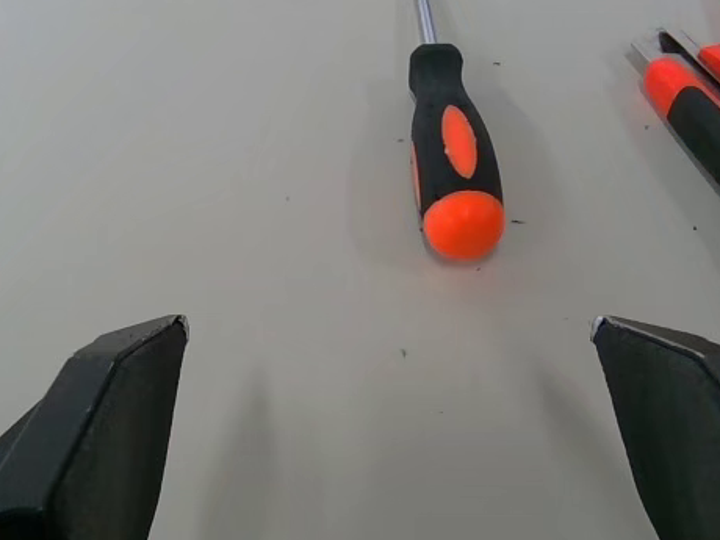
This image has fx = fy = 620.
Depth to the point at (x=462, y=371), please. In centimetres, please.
14.9

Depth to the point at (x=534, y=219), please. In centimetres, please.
17.4

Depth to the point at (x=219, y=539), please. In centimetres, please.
13.1

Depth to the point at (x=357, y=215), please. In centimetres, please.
18.0

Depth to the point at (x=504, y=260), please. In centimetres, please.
16.7

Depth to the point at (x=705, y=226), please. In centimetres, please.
16.8

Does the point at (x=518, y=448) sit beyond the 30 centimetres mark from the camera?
No

